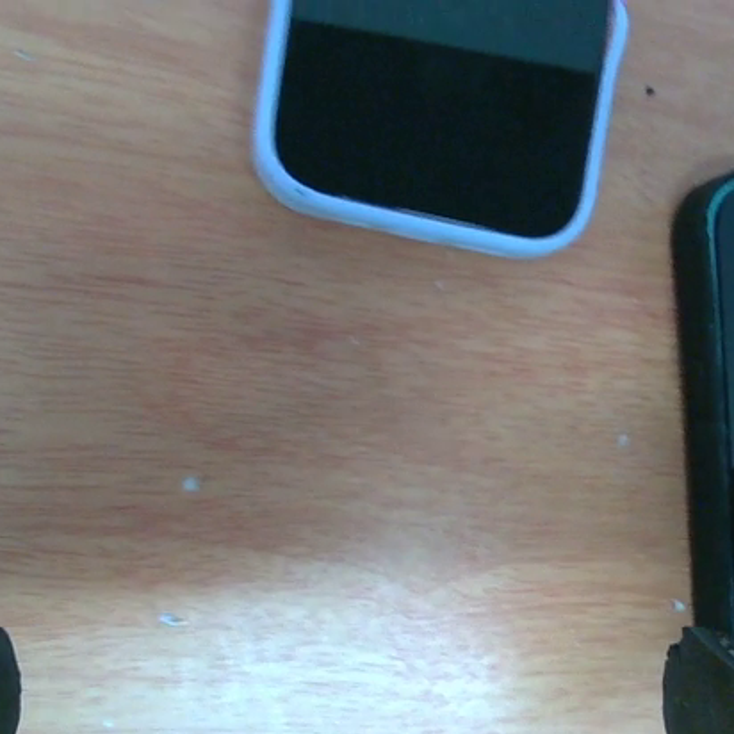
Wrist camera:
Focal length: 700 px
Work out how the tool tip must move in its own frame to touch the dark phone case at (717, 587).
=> right: 9.3 centimeters / down: 4.0 centimeters / forward: 6.7 centimeters
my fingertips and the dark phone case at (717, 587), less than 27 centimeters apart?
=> yes
